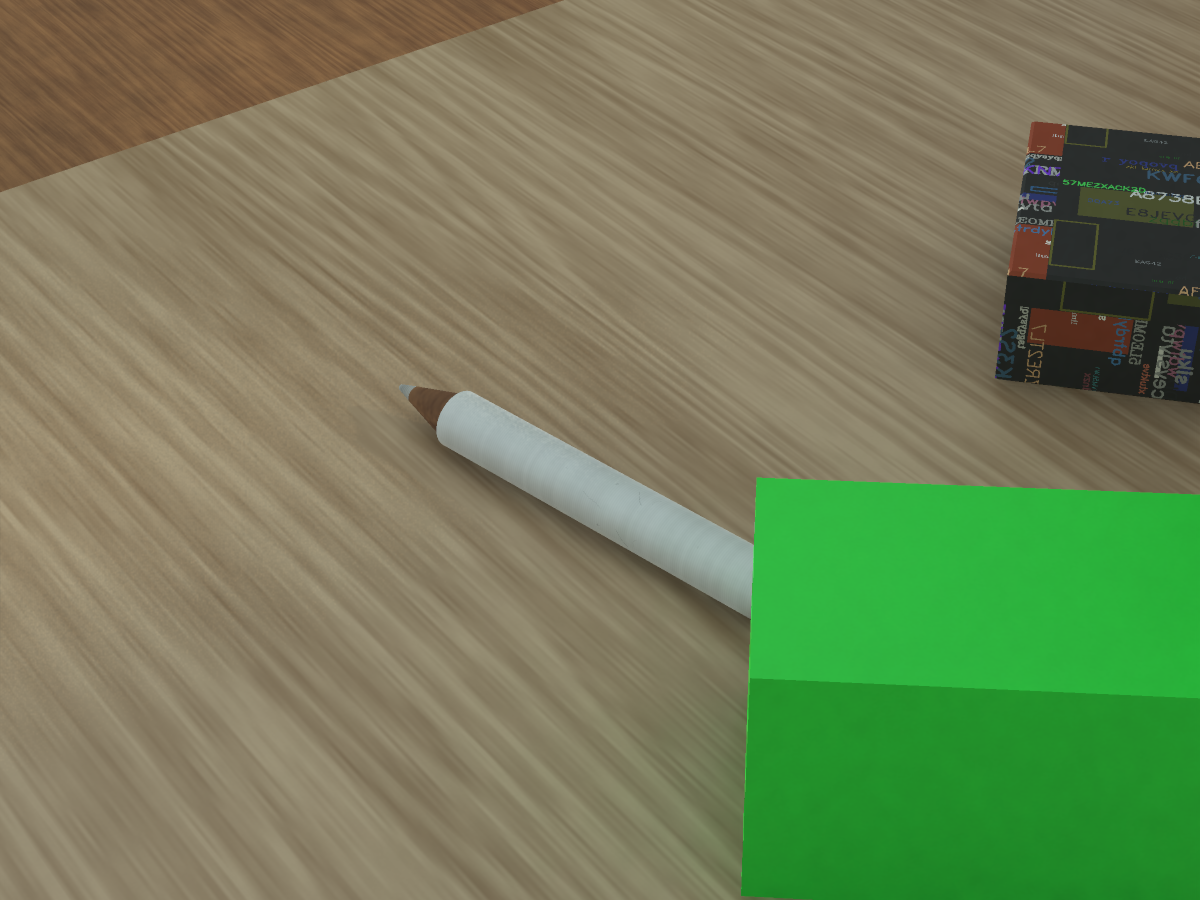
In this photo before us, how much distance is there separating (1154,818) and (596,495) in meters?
0.138

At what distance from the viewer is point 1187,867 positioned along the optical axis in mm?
364

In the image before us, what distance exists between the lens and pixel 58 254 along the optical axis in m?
0.544

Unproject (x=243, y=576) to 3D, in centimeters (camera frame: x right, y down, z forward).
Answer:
(-7.3, 2.6, 44.6)

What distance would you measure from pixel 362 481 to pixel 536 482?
1.60 inches

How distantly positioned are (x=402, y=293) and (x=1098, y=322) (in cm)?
16.6

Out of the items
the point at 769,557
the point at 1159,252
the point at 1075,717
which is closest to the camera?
the point at 1075,717

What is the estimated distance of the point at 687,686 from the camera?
1.373 ft

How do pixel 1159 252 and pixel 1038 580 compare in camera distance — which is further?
pixel 1159 252

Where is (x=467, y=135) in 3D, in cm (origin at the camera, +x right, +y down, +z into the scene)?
(-3.6, -8.5, 59.0)

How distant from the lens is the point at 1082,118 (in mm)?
593

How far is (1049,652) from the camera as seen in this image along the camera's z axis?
0.349 metres

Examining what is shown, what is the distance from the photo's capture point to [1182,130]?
1.927 feet

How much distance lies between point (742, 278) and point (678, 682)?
0.471ft

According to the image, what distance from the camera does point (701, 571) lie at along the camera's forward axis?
432mm

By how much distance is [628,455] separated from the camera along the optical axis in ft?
1.563

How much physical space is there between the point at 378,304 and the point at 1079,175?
0.557ft

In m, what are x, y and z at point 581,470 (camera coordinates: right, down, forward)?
(-0.004, 0.004, 0.451)

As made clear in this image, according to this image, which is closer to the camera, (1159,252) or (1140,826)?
(1140,826)

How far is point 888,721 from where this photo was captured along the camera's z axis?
0.349m

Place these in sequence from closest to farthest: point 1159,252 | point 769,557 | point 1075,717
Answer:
point 1075,717
point 769,557
point 1159,252

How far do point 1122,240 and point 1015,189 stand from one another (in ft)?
0.258

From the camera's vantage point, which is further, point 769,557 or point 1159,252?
point 1159,252
